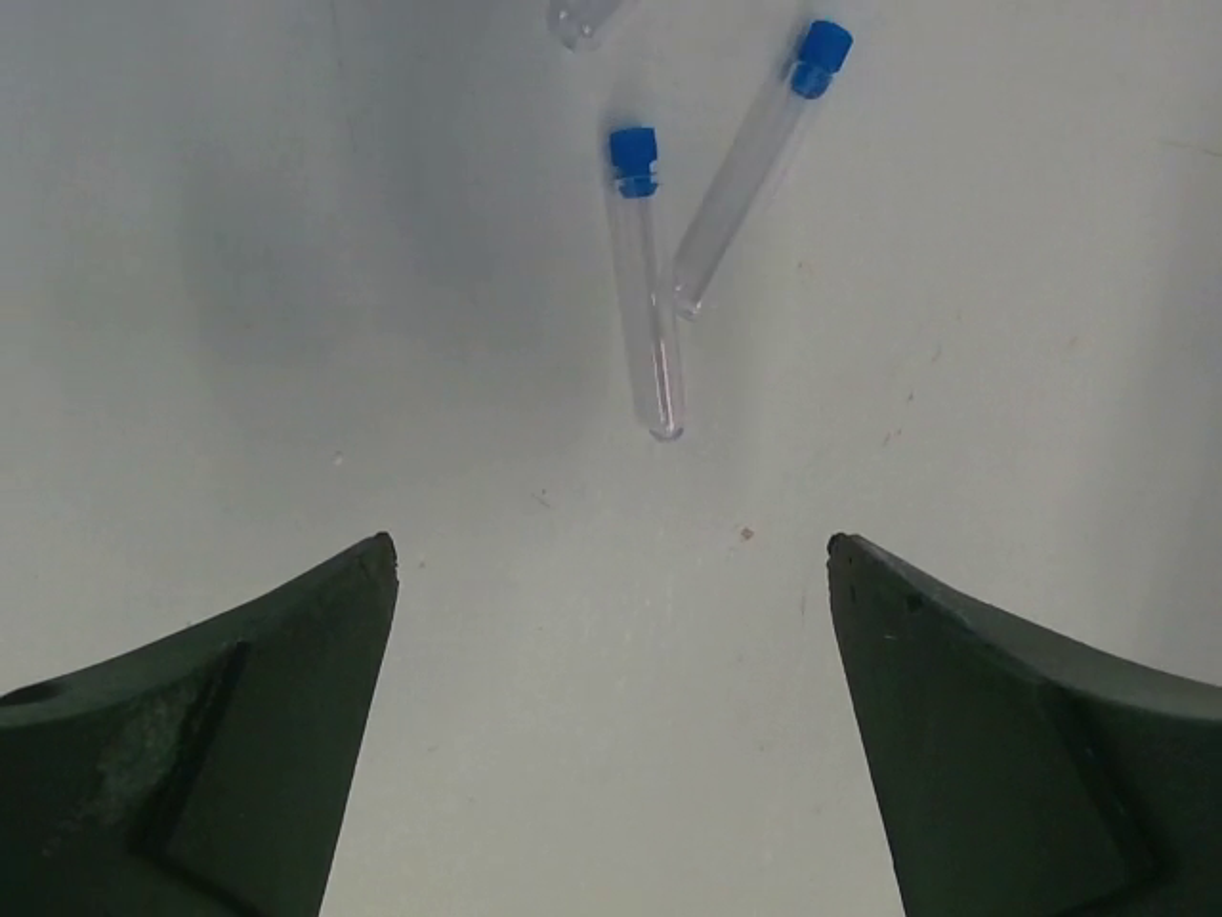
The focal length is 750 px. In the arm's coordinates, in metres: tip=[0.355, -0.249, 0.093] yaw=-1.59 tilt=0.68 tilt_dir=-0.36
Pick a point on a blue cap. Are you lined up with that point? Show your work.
Blue cap: at (825, 46)
Where the gripper would land if lowered straight down: (541, 461)
Gap right in the picture ≈ 0.079 m
Gap up in the picture ≈ 0.115 m
Picture right, in the arm's axes = (cos(yaw), sin(yaw)) = (cos(-1.59), sin(-1.59)) = (-0.019, -1.000)
Picture up, in the arm's axes = (-sin(yaw), cos(yaw)) = (1.000, -0.019)
Move = gap right × picture right + gap up × picture up = 0.079 × (-0.019, -1.000) + 0.115 × (1.000, -0.019) = (0.113, -0.081) m
New position = tip + move = (0.355, -0.249) + (0.113, -0.081) = (0.468, -0.330) m
Length of the move = √(0.113² + (-0.081)²) = 0.139 m
Lined up (within 0.02 m)? 0.139 ≥ 0.02, so no
